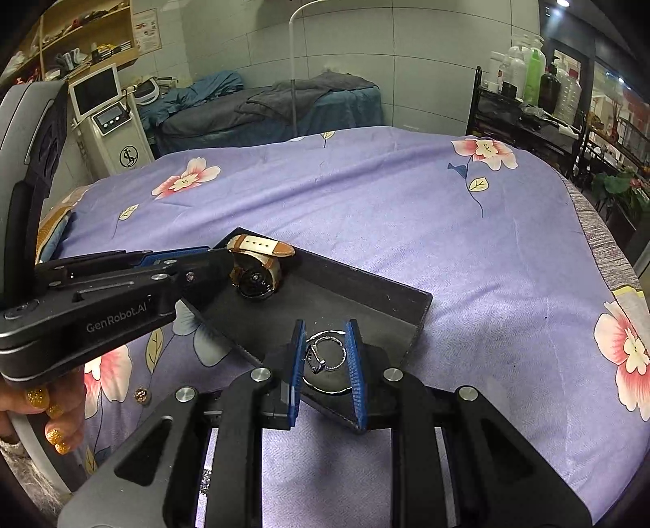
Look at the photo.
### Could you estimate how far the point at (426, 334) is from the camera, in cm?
17.2 cm

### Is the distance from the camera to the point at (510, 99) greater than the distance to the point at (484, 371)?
Yes

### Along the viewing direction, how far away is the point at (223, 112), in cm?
95.2 cm

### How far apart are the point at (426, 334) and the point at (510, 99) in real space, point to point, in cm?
69.0 cm

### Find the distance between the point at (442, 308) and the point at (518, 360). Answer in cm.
8.0 cm

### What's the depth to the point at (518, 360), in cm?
13.5 cm

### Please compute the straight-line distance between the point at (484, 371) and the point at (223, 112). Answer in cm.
127.2 cm

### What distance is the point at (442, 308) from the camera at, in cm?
18.2 cm

